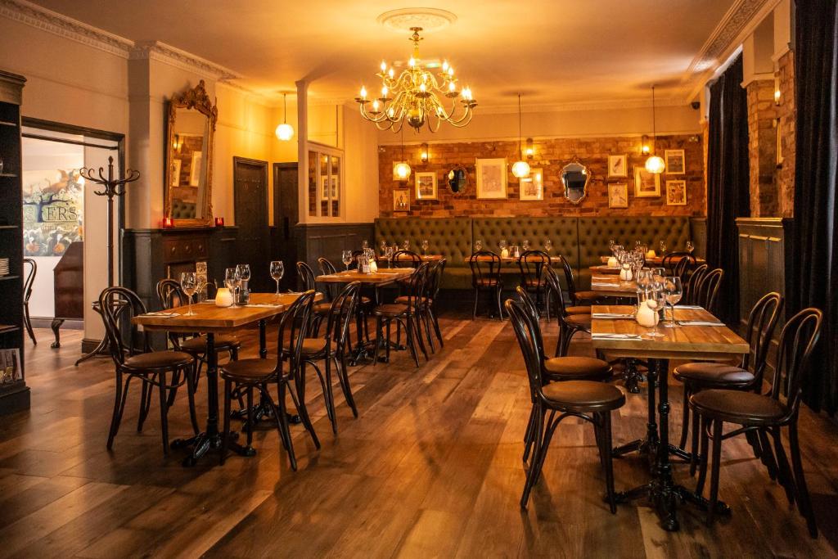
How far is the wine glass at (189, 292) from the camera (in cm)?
406.6
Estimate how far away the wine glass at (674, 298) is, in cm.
348.2
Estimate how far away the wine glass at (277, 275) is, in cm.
482.4
